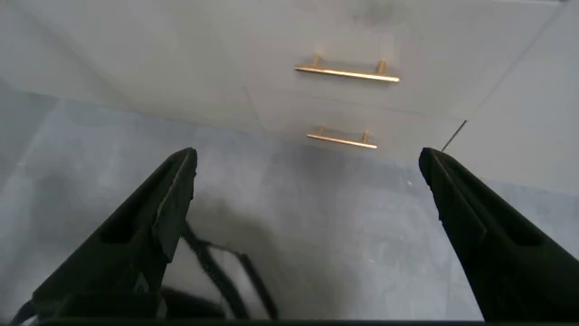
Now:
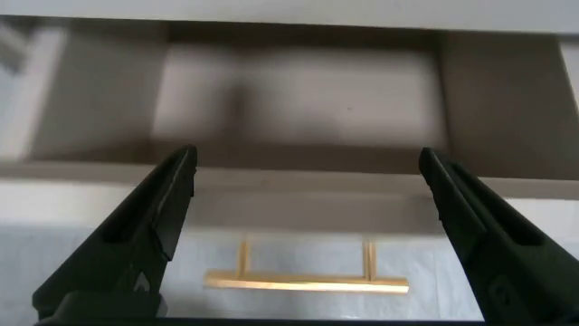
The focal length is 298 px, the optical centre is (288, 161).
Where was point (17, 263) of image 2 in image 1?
[141, 171]
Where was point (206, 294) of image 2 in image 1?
[261, 218]
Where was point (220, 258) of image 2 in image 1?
[276, 196]
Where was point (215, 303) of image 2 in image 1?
[267, 226]
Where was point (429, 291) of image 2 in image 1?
[443, 256]
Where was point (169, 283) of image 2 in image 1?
[237, 205]
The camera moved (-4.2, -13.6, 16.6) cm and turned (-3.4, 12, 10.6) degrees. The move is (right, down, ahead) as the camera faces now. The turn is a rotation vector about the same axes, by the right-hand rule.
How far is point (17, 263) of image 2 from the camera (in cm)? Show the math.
In image 1: (141, 171)
Lens distortion: small
Without the rotation = (141, 171) rotated by (3.4, -12, -10.6) degrees = (58, 190)
Parallax in y = 190 - 263 = -73 px
Pixels from centre = 190 - 161 = 29 px
Depth = (focal length · move down - pixels from centre · move ahead) / parallax = (298 · (-13.6) - 29 · 16.6) / (-73) = (-4052.8 - 481.4) / (-73) = -4534.2 / (-73) = 62.1 cm
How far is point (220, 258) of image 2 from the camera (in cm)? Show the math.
In image 1: (276, 196)
Lens distortion: small
Without the rotation = (276, 196) rotated by (3.4, -12, -10.6) degrees = (218, 186)
Parallax in y = 186 - 258 = -72 px
Pixels from centre = 186 - 161 = 25 px
Depth = (focal length · move down - pixels from centre · move ahead) / parallax = (298 · (-13.6) - 25 · 16.6) / (-72) = (-4052.8 - 415) / (-72) = -4467.8 / (-72) = 62.1 cm
